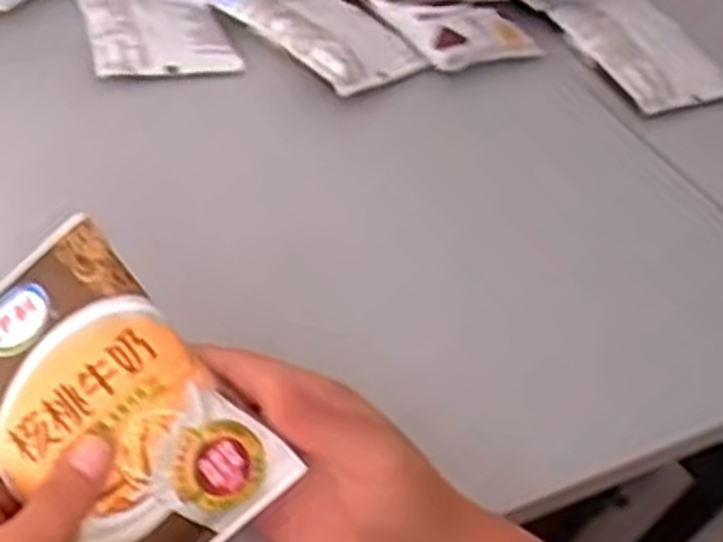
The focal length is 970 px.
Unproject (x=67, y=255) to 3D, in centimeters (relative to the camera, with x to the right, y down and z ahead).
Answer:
(-11.7, -0.6, 37.5)

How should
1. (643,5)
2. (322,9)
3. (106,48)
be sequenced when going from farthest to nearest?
(643,5), (322,9), (106,48)

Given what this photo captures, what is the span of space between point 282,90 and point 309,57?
4.2 cm

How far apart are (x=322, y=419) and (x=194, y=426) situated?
0.164 ft

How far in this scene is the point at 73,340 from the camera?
36.3 centimetres

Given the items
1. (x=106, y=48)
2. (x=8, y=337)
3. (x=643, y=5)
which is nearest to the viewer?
(x=8, y=337)

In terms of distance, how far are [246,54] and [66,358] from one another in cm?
36.7

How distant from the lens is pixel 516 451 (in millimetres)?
878

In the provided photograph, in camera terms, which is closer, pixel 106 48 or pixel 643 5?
pixel 106 48

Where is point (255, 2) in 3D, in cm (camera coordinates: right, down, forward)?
(-7.5, -18.5, 67.8)

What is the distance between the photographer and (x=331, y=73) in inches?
25.52

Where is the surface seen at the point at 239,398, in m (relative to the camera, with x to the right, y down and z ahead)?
(-0.049, 0.051, 0.384)

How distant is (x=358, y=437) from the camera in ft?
1.235

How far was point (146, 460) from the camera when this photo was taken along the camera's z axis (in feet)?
1.188

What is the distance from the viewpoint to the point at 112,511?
35.6 centimetres

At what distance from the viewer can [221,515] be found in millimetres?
377

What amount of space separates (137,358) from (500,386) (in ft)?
1.720

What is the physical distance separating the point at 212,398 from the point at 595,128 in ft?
1.420

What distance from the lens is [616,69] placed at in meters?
0.742

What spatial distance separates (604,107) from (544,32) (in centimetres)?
7.9

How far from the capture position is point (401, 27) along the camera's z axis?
28.18 inches

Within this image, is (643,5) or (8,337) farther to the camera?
(643,5)

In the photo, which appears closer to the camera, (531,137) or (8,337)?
(8,337)
